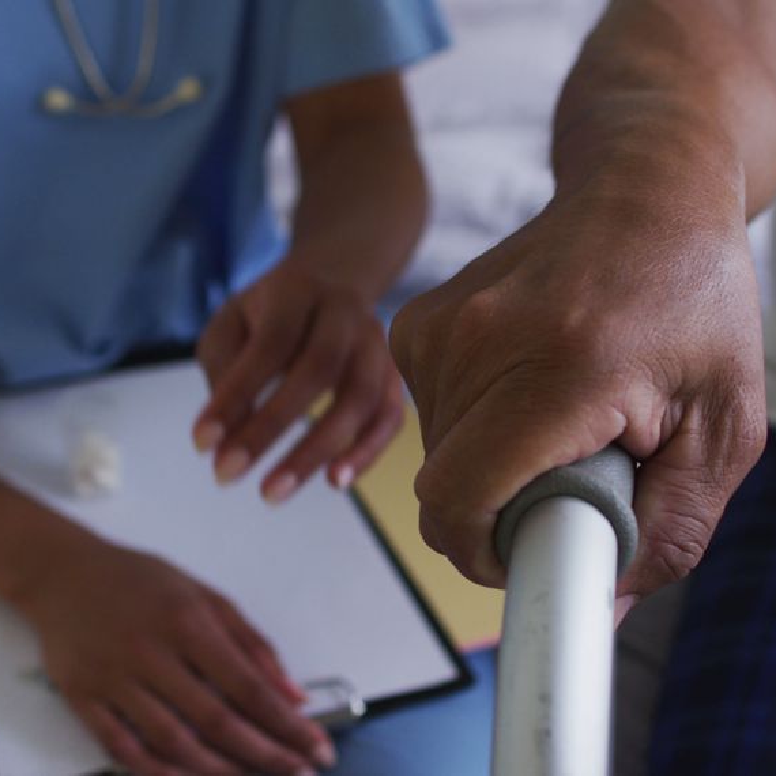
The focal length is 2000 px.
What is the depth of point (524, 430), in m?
0.48
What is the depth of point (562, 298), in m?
0.50
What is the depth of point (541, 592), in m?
0.46
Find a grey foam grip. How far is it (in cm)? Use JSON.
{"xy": [584, 485], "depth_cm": 47.2}
